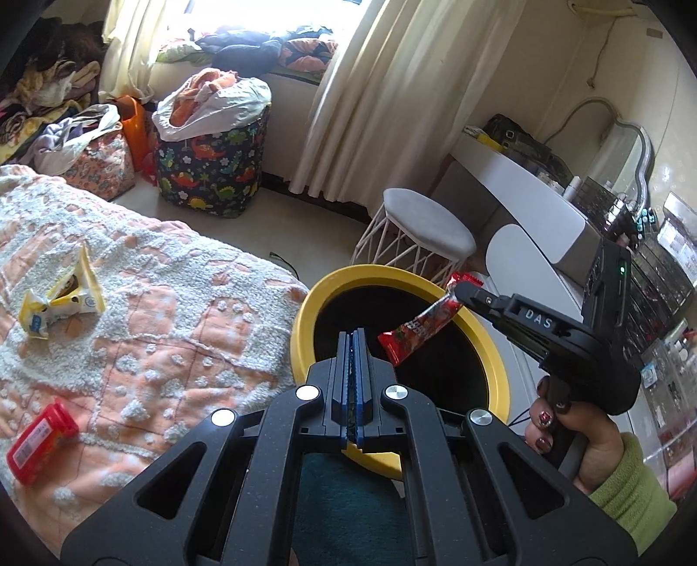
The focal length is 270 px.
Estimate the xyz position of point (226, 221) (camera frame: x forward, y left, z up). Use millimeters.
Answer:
(1107, 548, 253)

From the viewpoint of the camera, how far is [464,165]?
1030mm

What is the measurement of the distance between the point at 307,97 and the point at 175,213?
0.819 metres

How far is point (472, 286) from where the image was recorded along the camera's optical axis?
0.716 ft

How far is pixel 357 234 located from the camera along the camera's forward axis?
1430 millimetres

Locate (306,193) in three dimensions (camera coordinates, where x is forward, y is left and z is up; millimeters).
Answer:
(1389, 221, 452)

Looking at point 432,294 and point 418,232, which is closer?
point 432,294

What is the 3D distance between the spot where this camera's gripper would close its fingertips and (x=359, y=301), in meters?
0.216

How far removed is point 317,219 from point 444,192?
0.698m

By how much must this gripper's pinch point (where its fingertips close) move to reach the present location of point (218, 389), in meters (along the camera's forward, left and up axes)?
(0.059, 0.107, -0.058)

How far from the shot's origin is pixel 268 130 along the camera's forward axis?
3.827 feet

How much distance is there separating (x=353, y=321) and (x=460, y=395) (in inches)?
7.27

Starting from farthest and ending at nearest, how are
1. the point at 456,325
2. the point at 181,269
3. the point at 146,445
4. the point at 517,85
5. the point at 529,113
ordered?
the point at 529,113 > the point at 517,85 > the point at 456,325 > the point at 181,269 > the point at 146,445

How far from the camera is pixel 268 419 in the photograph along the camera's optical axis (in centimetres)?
6.4

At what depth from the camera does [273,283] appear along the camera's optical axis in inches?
12.16

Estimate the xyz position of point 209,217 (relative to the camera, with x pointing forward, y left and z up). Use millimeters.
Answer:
(1079, 624, 271)

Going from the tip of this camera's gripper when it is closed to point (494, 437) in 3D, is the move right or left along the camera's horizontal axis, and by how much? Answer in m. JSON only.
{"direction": "right", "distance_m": 0.040}

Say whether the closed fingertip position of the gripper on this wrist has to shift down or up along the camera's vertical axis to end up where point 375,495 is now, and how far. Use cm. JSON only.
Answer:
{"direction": "down", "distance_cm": 13.2}

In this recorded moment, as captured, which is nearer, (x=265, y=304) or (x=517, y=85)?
(x=265, y=304)

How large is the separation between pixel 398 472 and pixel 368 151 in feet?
4.151

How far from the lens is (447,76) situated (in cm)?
86.5

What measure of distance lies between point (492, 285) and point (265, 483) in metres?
0.792

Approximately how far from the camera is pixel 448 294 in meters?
0.232

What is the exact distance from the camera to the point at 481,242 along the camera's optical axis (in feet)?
4.628

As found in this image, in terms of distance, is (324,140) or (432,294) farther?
(324,140)

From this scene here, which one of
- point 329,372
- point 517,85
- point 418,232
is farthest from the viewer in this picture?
point 517,85

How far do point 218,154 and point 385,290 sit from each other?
888 mm
